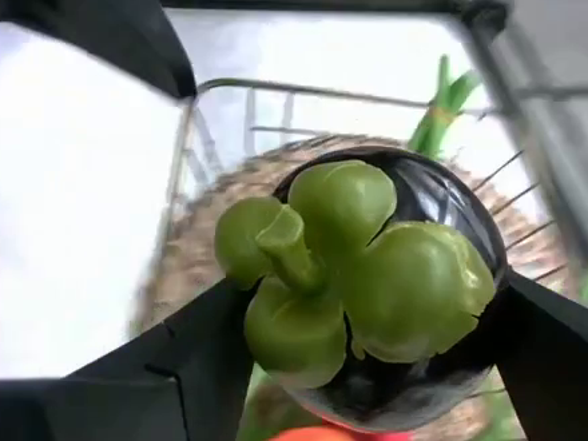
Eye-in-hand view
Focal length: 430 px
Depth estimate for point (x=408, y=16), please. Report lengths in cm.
approx. 52.5 cm
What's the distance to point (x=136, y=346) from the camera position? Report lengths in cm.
approx. 7.0 cm
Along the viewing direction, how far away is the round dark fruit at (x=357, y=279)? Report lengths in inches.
approx. 2.9 in
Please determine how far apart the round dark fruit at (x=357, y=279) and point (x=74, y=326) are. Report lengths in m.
approx. 0.295 m
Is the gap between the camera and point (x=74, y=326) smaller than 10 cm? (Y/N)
N
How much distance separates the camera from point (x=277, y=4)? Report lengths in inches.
approx. 19.4 in
